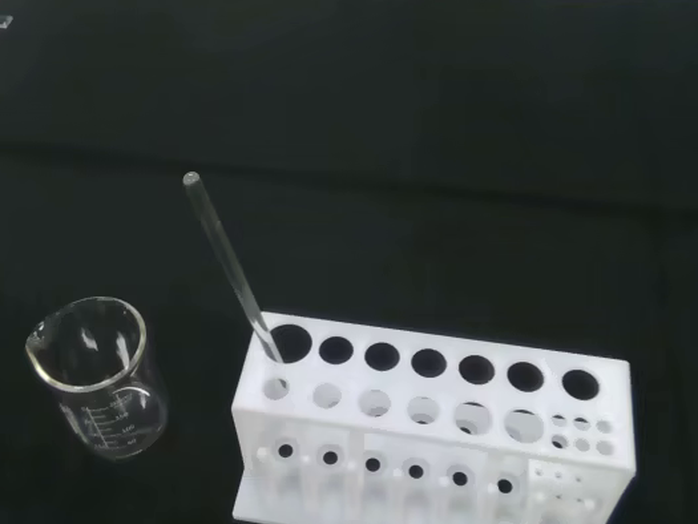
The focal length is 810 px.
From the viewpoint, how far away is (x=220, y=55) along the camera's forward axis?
32.65 inches

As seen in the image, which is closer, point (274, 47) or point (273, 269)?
point (273, 269)

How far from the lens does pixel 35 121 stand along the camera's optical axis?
2.509 ft

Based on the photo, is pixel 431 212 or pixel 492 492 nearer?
pixel 492 492

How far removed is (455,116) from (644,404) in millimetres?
324

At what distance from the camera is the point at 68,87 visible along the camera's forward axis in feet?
2.617

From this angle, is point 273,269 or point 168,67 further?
point 168,67

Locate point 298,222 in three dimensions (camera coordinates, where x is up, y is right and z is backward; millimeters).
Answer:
(33, -43, -684)

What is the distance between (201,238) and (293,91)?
0.668 feet

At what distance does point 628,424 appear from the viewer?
1.532 feet

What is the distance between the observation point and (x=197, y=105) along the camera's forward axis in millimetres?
779

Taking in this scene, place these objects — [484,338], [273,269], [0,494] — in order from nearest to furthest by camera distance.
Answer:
1. [0,494]
2. [484,338]
3. [273,269]

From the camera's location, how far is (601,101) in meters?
0.780

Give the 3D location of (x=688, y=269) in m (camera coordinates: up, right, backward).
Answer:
(-0.006, 0.267, -0.651)

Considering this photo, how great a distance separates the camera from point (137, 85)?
31.44 inches

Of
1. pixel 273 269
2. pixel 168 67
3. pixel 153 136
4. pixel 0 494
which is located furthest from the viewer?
pixel 168 67

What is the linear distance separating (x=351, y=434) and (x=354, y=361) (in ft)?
0.145

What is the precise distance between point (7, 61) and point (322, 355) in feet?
1.728

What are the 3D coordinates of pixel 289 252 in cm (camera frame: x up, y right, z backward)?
(0.8, -4.9, -66.3)

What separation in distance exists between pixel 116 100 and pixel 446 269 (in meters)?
0.369

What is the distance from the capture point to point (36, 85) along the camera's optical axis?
79.9 cm

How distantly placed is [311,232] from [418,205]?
0.095m

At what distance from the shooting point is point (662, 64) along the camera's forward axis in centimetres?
81.7
